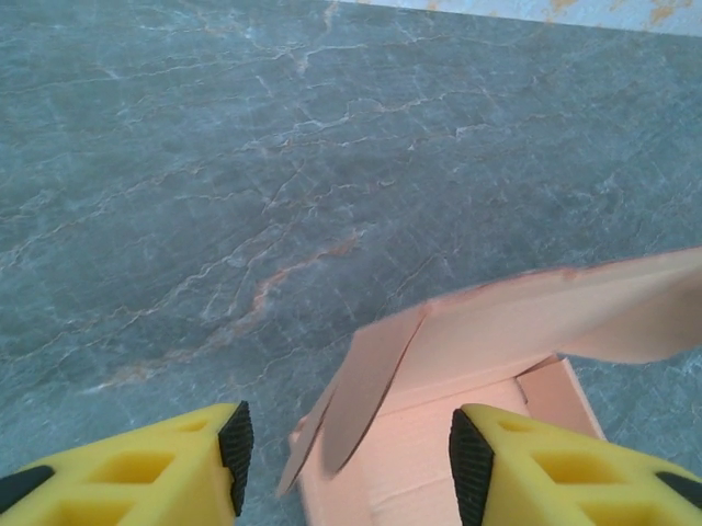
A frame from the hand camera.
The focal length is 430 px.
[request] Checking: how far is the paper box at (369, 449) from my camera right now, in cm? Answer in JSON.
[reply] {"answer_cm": 22.9}
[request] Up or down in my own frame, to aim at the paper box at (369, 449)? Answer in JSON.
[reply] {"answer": "down"}
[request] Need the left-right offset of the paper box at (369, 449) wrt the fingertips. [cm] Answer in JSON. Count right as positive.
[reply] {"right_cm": 1.0}
